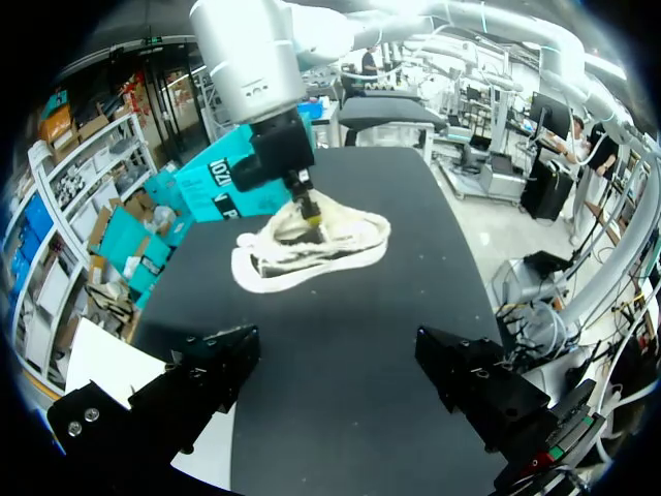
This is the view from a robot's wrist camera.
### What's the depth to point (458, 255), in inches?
14.2 in

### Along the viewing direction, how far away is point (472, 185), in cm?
169.2 cm

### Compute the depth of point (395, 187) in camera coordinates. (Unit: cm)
52.8 cm

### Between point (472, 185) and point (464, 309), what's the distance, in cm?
191.1 cm

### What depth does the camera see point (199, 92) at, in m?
2.220 m

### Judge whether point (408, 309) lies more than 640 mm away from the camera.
No

